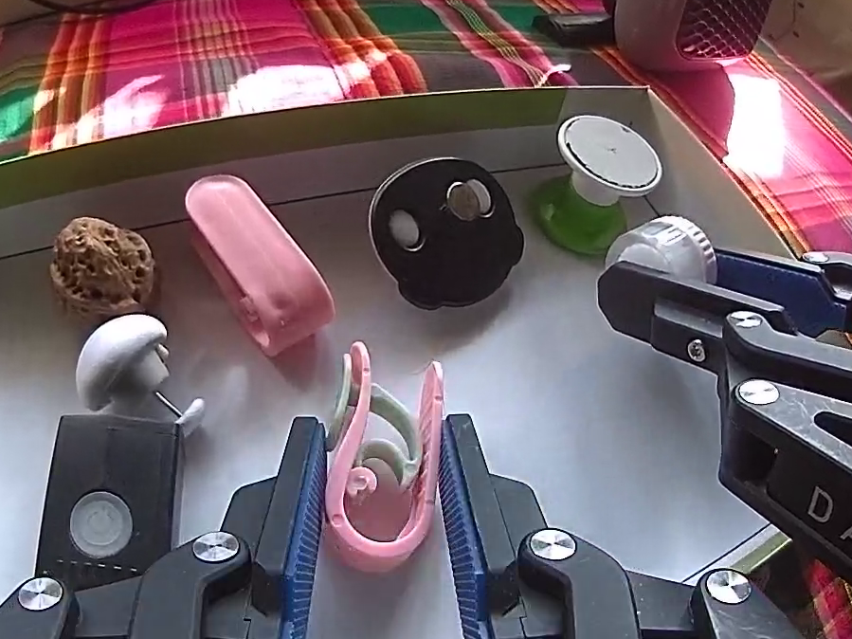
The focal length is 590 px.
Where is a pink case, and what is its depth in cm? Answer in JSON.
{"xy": [262, 263], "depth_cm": 13.5}
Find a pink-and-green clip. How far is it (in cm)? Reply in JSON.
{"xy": [385, 476], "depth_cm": 11.2}
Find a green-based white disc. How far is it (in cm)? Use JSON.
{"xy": [603, 182], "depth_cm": 15.4}
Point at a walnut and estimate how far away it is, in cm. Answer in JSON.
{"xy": [100, 267], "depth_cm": 12.4}
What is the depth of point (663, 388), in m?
0.151
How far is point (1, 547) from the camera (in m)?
0.104
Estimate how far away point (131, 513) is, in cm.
9.6
